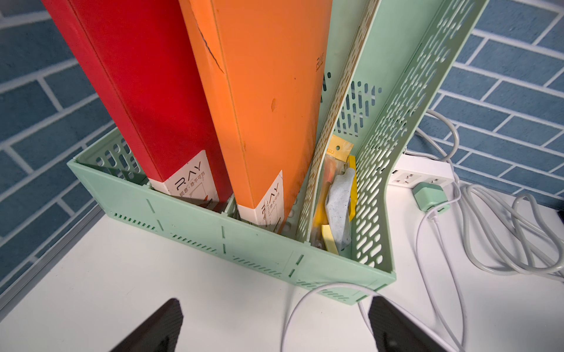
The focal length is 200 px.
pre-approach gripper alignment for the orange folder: Left 0.4 in, up 4.3 in.
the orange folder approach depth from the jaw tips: 3.5 in.
